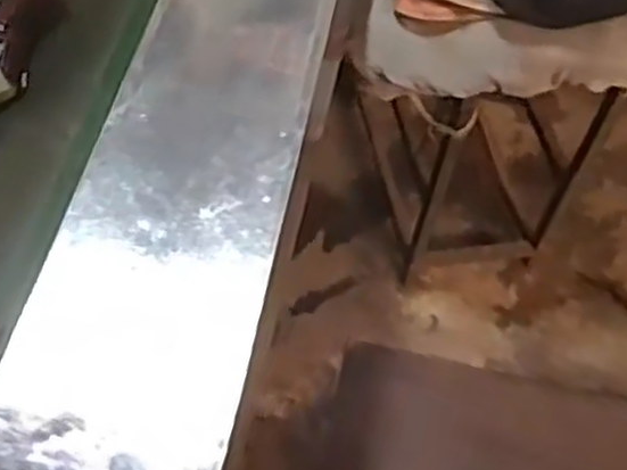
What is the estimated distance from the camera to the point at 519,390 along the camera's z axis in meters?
1.89

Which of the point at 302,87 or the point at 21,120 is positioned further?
the point at 21,120

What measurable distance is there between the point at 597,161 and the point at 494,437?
0.76m

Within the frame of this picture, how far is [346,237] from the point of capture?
83.38 inches

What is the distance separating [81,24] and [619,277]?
1318 mm

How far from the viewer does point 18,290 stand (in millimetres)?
905

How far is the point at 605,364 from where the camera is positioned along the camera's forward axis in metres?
1.91

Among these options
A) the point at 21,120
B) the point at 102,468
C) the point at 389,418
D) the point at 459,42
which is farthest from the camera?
the point at 389,418

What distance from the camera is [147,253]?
0.93 m

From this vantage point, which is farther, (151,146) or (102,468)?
(151,146)

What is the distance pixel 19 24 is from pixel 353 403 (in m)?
1.03

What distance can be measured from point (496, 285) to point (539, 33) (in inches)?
32.84

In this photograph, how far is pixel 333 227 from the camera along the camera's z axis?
2134mm

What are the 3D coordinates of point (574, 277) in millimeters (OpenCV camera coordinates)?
(571, 89, 2003)

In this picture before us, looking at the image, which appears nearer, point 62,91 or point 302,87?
point 302,87

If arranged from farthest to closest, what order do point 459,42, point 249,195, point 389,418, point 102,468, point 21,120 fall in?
point 389,418, point 459,42, point 21,120, point 249,195, point 102,468

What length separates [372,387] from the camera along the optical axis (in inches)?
72.18

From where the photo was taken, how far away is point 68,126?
1130mm

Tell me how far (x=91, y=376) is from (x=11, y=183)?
362 mm

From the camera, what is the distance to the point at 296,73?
1064mm

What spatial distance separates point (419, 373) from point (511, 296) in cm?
30.1

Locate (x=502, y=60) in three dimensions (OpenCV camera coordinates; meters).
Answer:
(0.276, -0.258, 1.299)

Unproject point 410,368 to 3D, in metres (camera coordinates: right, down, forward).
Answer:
(0.194, 0.270, 1.838)
